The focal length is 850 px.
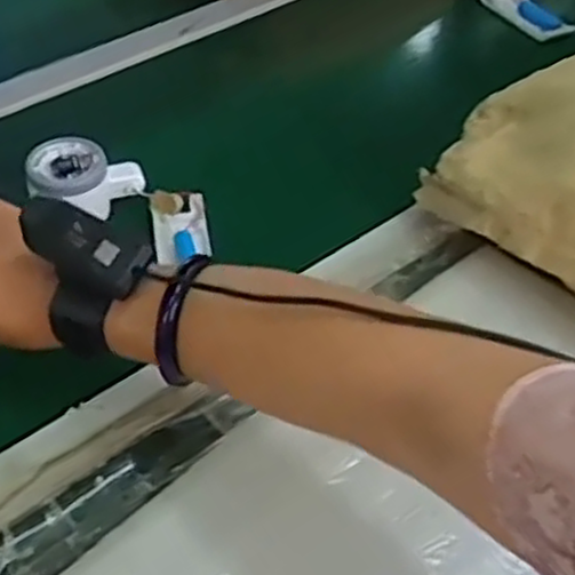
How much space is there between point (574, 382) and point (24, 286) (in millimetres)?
302

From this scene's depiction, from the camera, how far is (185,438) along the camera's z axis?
50.4 centimetres

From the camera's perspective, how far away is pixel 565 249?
0.56 meters

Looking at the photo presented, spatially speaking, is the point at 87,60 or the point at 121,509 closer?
the point at 121,509

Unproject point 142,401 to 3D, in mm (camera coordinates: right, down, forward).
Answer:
(-90, 70, 525)

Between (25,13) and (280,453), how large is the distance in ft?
2.39

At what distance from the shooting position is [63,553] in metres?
0.45

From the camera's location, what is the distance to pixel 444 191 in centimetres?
61.1

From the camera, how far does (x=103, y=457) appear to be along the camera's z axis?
1.598 feet

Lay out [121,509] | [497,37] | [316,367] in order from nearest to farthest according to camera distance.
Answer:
[316,367] → [121,509] → [497,37]

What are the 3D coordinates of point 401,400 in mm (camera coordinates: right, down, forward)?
(44, 44, 356)

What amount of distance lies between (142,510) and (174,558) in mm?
33

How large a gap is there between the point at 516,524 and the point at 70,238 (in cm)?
24.3

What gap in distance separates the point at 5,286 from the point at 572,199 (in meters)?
0.34

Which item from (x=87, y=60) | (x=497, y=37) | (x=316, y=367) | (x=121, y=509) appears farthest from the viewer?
(x=497, y=37)

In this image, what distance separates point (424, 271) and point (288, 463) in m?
0.19

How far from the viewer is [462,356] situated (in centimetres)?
34.9

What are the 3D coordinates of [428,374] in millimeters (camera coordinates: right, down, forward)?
(53, 33, 348)

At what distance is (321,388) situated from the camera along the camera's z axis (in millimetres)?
382

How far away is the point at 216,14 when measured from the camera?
2.728 feet

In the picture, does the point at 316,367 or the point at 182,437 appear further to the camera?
the point at 182,437

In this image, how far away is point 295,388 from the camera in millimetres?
392

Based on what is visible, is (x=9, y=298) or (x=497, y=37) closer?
(x=9, y=298)
